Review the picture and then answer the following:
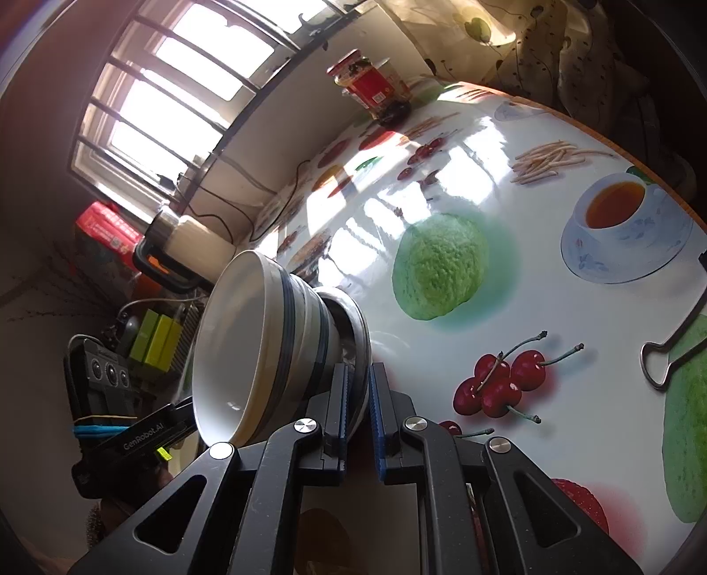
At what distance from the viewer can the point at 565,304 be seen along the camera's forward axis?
100 millimetres

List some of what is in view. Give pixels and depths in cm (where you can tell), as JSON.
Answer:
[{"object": "metal handle", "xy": [667, 358]}, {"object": "bowls", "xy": [260, 350], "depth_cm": 9.6}]

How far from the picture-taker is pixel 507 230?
5.58 inches

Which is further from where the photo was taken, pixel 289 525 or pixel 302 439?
pixel 302 439

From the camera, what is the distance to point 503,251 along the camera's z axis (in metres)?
0.14

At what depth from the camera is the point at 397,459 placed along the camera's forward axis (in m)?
0.07

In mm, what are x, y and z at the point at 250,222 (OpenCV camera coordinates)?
(-297, -224, 725)

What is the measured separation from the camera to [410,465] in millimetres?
65

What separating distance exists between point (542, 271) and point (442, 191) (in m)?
0.12

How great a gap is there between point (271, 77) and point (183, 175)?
0.38 metres

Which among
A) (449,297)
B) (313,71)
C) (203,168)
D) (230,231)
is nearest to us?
(449,297)

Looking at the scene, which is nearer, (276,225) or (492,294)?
(492,294)

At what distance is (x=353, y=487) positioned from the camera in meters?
0.13

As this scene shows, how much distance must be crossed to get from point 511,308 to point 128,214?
1.02 m

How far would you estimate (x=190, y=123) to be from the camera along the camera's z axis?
20.22 inches

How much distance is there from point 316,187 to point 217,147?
0.38 metres

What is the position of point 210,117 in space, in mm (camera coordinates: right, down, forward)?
(-369, -472, 512)

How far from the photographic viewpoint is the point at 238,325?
6.84 inches
